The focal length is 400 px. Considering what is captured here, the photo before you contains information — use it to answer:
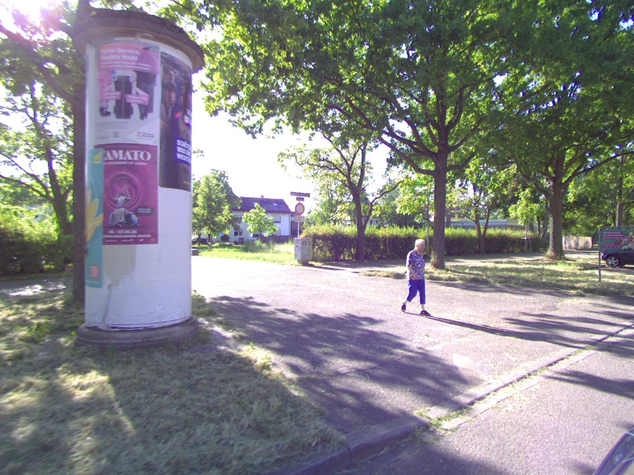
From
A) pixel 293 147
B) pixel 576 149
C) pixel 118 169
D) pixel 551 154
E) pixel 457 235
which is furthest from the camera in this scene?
pixel 457 235

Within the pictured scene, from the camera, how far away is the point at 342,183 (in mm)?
21960

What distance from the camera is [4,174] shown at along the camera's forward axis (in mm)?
13408

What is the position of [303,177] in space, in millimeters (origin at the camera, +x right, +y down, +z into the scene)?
(-744, -3280, 22739)

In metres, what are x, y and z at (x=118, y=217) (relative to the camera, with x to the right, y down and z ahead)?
(-2.43, -0.23, 4.93)

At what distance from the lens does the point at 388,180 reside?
22684mm

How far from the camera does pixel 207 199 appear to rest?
4146 centimetres

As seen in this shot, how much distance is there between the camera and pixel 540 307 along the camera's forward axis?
9008 millimetres

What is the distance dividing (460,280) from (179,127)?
1053 centimetres

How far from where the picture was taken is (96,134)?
5019 millimetres

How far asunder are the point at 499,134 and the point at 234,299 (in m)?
12.5

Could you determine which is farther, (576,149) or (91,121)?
(576,149)

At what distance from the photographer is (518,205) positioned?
3715 centimetres

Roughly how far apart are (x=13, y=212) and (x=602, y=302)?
17.1 metres

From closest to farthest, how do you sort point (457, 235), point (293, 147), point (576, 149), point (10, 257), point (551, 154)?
1. point (10, 257)
2. point (293, 147)
3. point (551, 154)
4. point (576, 149)
5. point (457, 235)

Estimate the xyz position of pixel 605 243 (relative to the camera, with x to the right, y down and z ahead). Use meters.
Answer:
(8.63, 0.18, 12.17)

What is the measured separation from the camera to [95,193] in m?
5.03

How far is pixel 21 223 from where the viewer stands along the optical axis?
1283cm

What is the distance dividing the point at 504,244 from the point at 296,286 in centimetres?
2779

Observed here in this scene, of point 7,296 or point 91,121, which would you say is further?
point 7,296

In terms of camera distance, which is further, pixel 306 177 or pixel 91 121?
pixel 306 177

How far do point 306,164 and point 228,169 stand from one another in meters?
39.6

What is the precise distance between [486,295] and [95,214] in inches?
358
